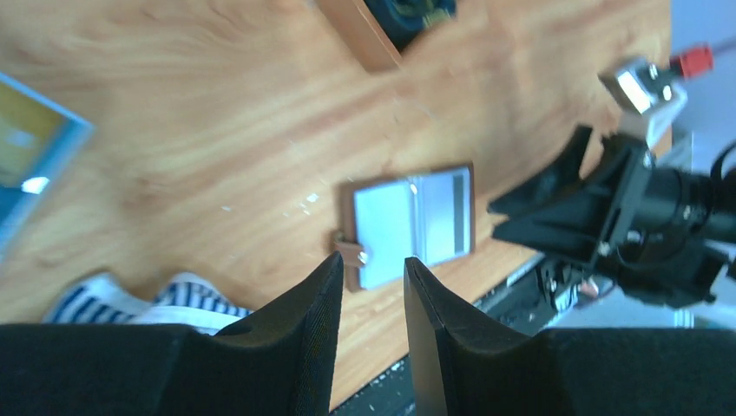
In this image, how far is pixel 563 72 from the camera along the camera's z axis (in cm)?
44.3

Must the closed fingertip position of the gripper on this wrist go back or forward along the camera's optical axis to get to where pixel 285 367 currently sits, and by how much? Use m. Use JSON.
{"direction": "back", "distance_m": 0.094}

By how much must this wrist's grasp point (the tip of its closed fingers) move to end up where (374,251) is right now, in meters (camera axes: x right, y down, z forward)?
(0.000, 0.018, 0.200)

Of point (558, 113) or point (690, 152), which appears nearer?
point (558, 113)

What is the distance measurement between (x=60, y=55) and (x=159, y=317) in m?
0.17

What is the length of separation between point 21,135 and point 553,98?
0.49m

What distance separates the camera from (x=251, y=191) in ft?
0.97

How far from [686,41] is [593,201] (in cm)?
45.9

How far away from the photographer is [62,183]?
23.6cm

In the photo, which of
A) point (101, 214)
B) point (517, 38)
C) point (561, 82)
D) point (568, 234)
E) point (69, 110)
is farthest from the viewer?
point (561, 82)

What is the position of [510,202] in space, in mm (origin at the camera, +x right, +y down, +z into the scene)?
(136, -10, 375)

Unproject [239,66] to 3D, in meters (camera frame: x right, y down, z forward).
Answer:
(-0.098, -0.106, 0.271)

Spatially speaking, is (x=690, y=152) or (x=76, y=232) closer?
(x=76, y=232)

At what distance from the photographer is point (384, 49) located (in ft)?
0.91

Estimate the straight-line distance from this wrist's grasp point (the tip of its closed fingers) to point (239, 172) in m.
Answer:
0.18

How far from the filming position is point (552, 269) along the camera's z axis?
1.674 ft

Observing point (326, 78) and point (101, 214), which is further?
point (326, 78)

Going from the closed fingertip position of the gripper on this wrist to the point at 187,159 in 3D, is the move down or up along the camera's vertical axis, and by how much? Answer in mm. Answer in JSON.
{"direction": "up", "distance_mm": 57}

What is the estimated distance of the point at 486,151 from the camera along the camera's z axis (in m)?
0.41

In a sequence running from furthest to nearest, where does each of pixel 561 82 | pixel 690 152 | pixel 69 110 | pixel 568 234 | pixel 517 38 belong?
pixel 690 152
pixel 561 82
pixel 517 38
pixel 568 234
pixel 69 110

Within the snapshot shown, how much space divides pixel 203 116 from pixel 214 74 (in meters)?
0.03

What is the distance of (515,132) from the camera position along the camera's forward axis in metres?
0.43

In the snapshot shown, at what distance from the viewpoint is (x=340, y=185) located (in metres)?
0.33

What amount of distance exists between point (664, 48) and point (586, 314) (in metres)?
0.41

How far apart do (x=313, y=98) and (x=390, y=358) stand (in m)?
0.28

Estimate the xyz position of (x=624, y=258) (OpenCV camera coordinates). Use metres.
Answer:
(0.303, 0.057, 0.450)

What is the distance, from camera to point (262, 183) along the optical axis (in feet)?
0.98
